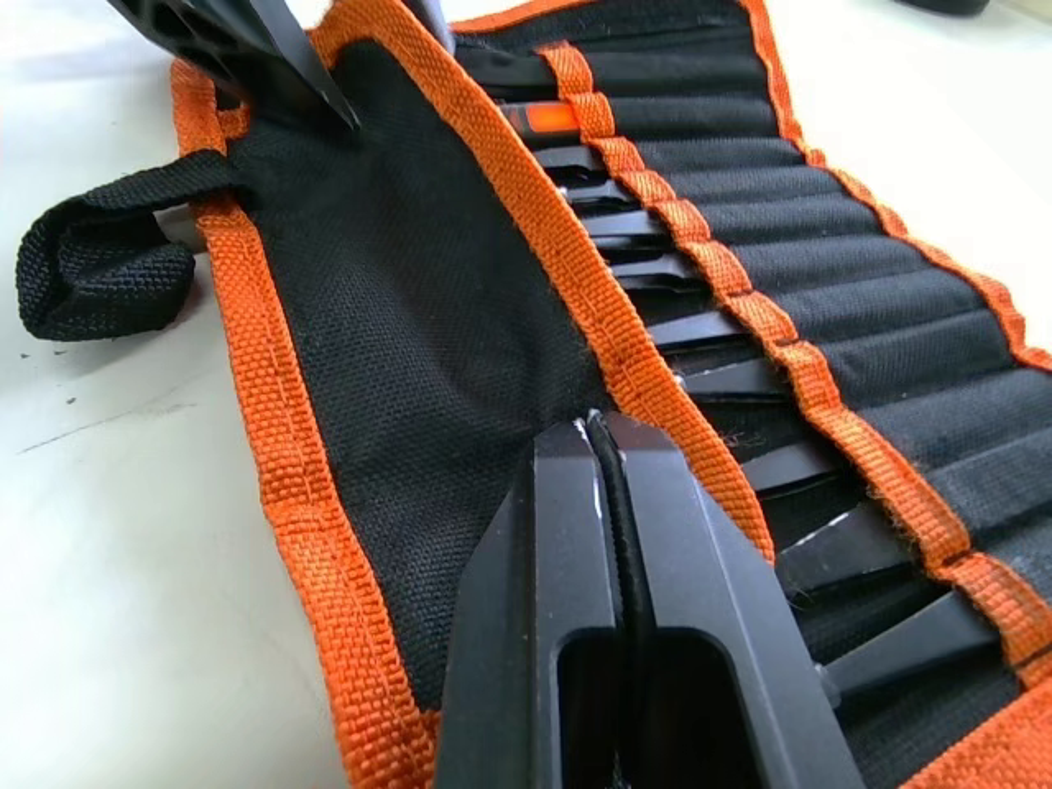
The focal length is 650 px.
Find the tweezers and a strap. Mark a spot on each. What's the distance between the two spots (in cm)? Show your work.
Tweezers: pixel (724, 321), depth ≈ 13.2 cm
Strap: pixel (99, 263), depth ≈ 11.1 cm
Offset across the image ≈ 11.5 cm
Depth offset = 13.2 - 11.1 = 2.1 cm
Total distance = sqrt(offset across the image^2 + depth offset^2) = sqrt(11.5^2 + 2.1^2) = 11.7 cm
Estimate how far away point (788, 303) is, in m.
0.139
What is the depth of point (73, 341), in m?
0.110
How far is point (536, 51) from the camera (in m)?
0.174
